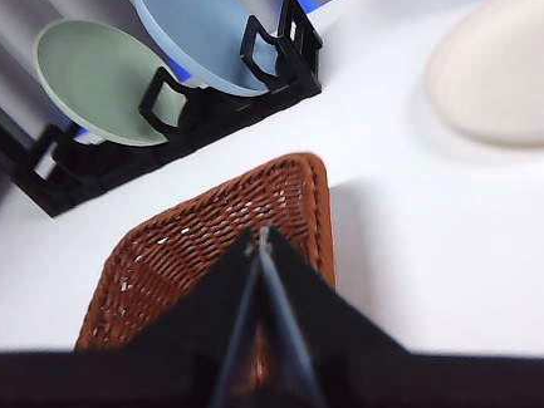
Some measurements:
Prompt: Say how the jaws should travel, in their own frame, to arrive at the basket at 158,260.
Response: 7.8 centimeters to the left; 17.8 centimeters down; 26.7 centimeters forward

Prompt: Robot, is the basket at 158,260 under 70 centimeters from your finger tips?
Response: Yes

